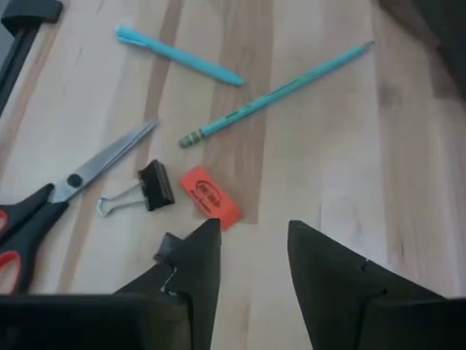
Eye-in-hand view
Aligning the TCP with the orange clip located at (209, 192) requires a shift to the left.
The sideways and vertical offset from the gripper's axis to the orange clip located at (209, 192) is 2cm to the left and 3cm down.
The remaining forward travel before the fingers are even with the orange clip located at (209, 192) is 11cm.
